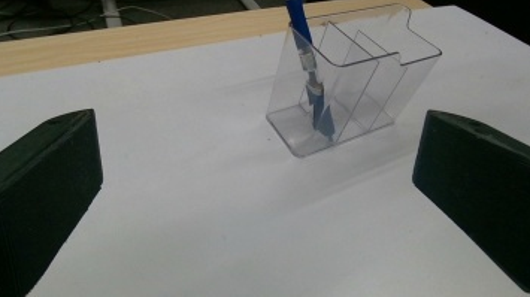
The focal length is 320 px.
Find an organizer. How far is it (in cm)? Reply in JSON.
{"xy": [375, 58], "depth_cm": 22.4}
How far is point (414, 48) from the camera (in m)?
0.284
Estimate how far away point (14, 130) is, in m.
0.270
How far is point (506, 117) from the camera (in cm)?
36.1
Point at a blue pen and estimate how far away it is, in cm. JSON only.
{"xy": [323, 120], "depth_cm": 25.1}
